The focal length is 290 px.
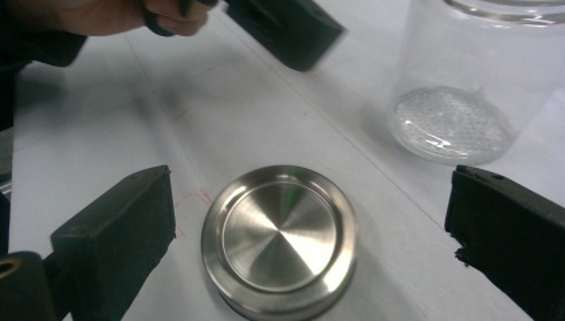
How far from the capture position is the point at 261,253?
0.127 metres

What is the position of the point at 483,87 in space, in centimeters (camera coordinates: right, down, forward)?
(14.0, -5.1, 20.1)

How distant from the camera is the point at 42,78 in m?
0.260

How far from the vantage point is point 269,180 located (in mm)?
149

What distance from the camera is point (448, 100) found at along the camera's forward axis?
0.653 feet

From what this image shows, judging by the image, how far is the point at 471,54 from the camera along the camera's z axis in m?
0.215

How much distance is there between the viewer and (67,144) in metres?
0.207

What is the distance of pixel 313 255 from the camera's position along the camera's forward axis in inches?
4.91

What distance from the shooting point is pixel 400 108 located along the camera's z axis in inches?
7.85

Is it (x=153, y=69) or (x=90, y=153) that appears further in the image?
(x=153, y=69)

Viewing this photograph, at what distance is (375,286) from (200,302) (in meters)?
0.080

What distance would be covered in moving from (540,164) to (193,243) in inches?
7.64

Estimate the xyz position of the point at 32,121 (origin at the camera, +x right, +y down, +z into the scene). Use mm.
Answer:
(-194, -30, 225)

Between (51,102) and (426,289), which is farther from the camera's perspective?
(51,102)

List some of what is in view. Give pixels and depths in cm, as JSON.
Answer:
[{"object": "lid", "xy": [281, 241], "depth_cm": 13.0}]

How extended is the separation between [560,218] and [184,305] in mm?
139

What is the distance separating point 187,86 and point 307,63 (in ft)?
0.502

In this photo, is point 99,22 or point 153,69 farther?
point 153,69
